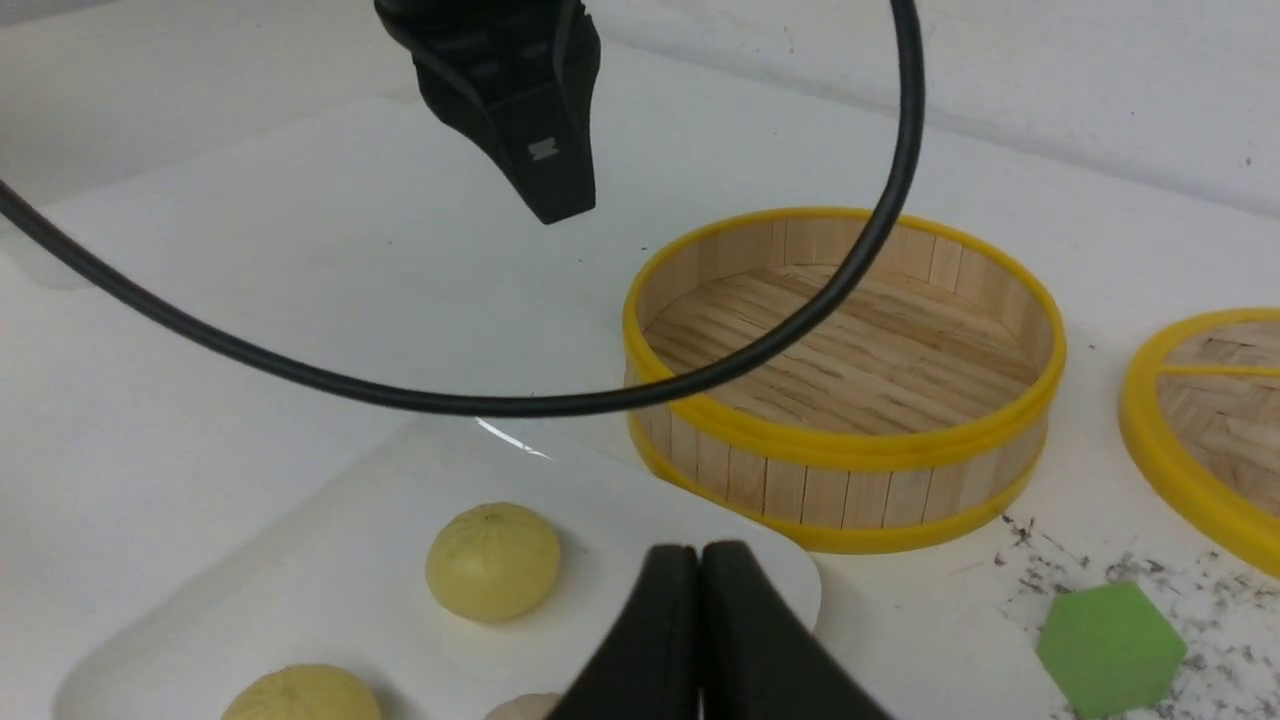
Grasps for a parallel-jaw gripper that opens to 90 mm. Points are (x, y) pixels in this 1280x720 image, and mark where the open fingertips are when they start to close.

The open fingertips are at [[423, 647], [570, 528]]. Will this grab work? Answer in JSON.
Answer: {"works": true}

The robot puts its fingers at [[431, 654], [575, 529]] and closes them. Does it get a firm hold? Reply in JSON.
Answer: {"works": true}

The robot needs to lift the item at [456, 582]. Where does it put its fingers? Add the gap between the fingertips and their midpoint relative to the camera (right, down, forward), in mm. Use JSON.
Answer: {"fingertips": [[405, 609], [586, 560]], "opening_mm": 78, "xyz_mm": [-70, 90, 393]}

